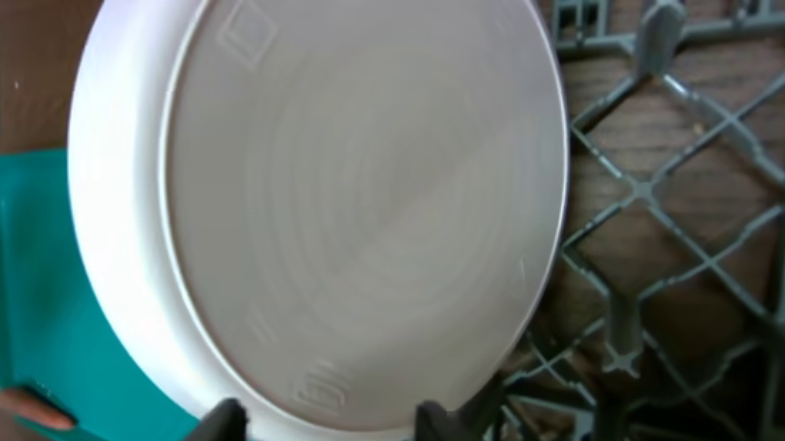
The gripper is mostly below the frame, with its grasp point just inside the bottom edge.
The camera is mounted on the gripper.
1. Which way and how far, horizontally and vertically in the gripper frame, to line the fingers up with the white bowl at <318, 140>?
left by 0.3 centimetres, up by 4.9 centimetres
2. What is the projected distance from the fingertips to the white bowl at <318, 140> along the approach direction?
roughly 4.7 centimetres
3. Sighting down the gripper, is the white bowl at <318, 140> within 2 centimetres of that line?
no
